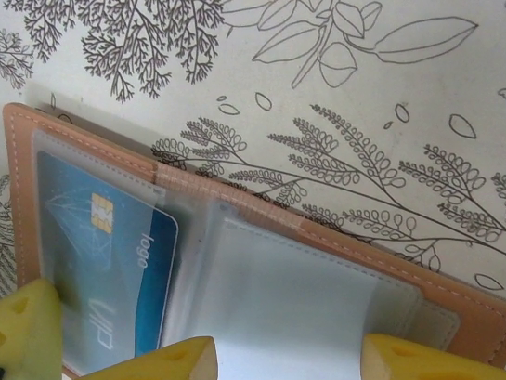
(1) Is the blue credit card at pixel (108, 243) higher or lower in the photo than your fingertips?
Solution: In the photo, the blue credit card at pixel (108, 243) appears higher than the fingertips.
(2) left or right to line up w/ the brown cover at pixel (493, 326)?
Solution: To line up with the brown cover at pixel (493, 326), the gripper must shift right.
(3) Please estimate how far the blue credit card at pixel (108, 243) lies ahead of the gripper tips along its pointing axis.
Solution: The gripper's remaining advance to be level with the blue credit card at pixel (108, 243) is 29 millimetres.
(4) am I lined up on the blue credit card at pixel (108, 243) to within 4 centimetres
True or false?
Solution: false
